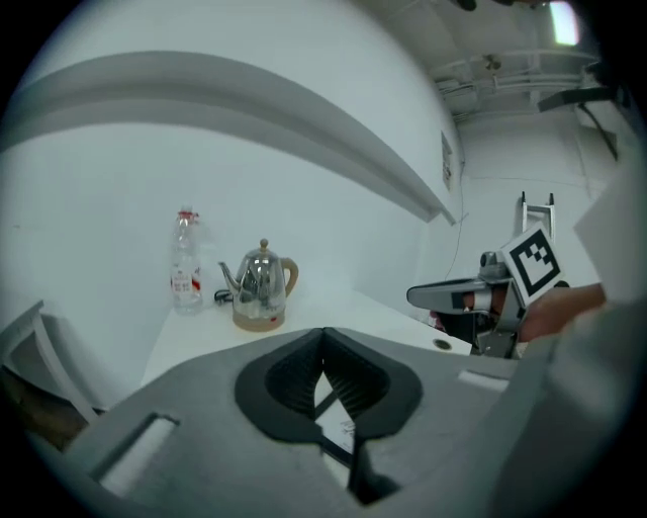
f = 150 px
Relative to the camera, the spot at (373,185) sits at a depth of 78.7 cm.
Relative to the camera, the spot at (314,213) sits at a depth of 61.8 cm.
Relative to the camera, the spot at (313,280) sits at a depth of 67.5 cm.
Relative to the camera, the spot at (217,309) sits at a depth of 42.1 cm.
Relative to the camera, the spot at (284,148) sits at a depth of 48.9 cm.
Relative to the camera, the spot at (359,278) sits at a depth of 85.3 cm.
